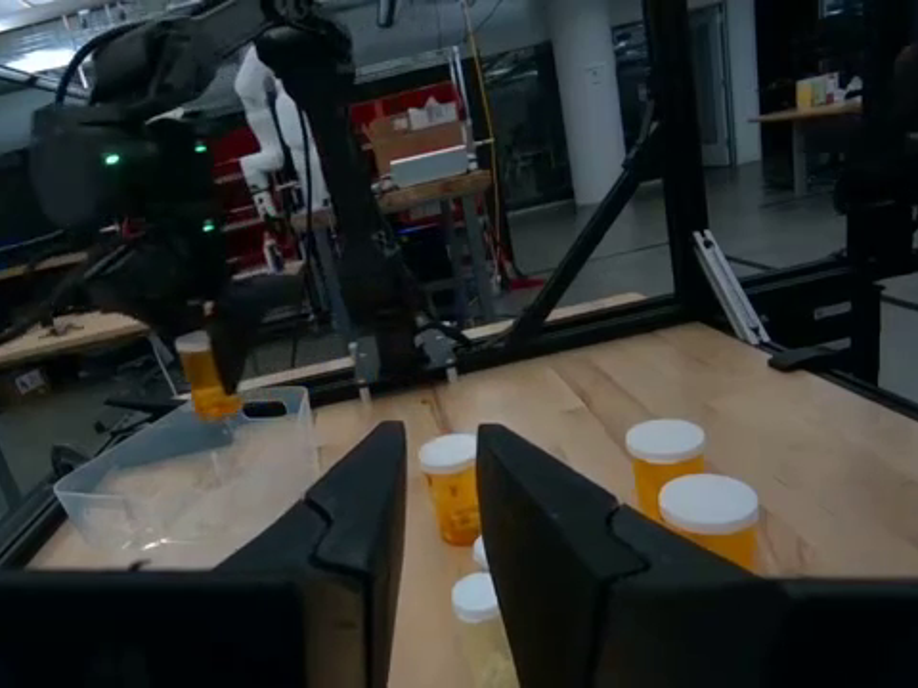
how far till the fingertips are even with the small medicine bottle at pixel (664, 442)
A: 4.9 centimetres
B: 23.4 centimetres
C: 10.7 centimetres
B
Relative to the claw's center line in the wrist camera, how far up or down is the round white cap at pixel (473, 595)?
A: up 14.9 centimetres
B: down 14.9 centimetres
B
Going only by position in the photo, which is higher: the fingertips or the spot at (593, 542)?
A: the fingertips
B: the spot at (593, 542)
A
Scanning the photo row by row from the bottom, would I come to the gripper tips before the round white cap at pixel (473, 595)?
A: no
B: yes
A
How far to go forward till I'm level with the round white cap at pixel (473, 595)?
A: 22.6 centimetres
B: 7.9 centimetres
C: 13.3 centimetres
C
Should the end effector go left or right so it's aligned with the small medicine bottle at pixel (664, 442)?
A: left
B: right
B
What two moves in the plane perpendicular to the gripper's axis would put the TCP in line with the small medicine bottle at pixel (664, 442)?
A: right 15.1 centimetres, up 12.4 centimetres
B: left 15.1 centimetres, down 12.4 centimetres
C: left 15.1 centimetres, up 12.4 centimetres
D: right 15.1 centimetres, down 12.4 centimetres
D
